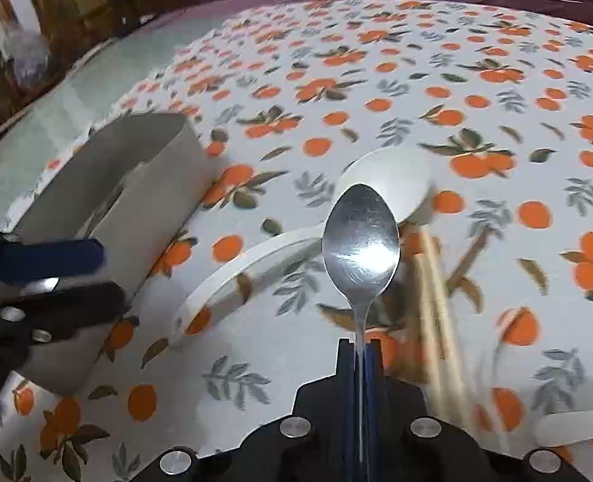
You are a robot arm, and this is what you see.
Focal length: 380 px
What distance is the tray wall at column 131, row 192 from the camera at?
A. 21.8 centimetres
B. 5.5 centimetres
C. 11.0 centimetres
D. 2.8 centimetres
A. 21.8 centimetres
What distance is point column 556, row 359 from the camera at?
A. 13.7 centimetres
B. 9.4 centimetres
A. 13.7 centimetres
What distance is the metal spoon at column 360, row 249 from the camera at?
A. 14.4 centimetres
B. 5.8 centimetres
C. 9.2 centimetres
A. 14.4 centimetres
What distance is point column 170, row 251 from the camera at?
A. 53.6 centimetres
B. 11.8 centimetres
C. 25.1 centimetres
C. 25.1 centimetres
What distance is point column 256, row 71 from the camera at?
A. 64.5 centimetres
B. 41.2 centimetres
B. 41.2 centimetres
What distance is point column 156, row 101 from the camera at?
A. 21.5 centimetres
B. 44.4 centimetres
B. 44.4 centimetres
